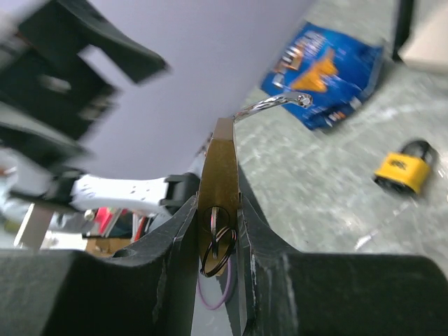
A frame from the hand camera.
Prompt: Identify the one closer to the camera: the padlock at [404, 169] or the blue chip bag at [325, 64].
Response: When the padlock at [404, 169] and the blue chip bag at [325, 64] are compared by distance to the camera, the closer is the padlock.

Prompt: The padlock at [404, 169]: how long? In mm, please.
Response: The estimated length of the padlock at [404, 169] is 69 mm.

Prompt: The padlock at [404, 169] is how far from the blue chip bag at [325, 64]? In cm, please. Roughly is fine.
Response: The vector from the blue chip bag at [325, 64] to the padlock at [404, 169] has a length of 25 cm.

